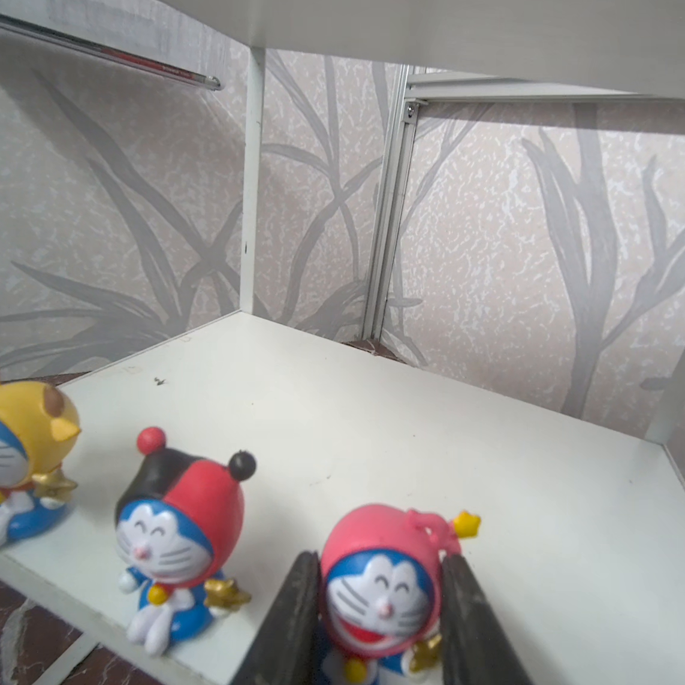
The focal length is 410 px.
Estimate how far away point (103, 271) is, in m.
0.528
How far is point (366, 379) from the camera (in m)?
0.246
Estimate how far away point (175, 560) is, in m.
0.091
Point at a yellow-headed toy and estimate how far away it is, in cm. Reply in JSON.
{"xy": [15, 429], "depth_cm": 10.9}
